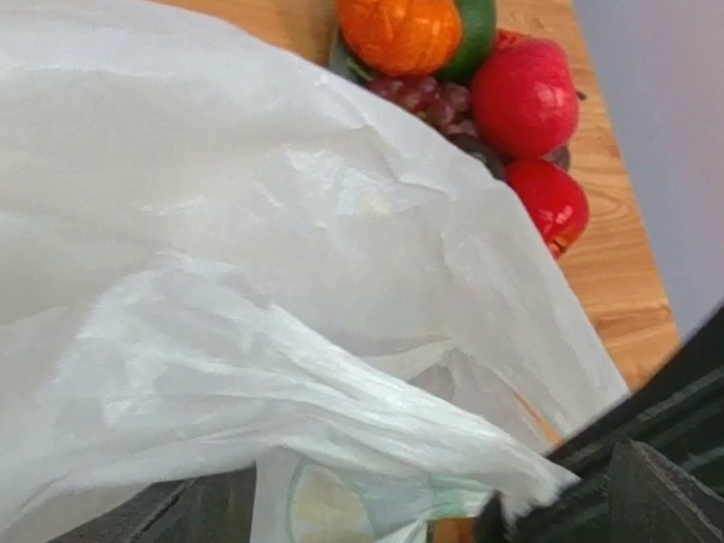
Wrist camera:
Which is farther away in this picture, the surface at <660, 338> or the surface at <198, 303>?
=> the surface at <660, 338>
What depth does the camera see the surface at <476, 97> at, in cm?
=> 61.2 cm
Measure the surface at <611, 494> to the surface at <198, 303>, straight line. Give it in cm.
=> 7.4 cm
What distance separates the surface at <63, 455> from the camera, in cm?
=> 13.7 cm
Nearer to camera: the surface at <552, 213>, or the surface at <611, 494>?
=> the surface at <611, 494>
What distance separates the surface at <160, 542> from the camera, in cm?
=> 9.9 cm
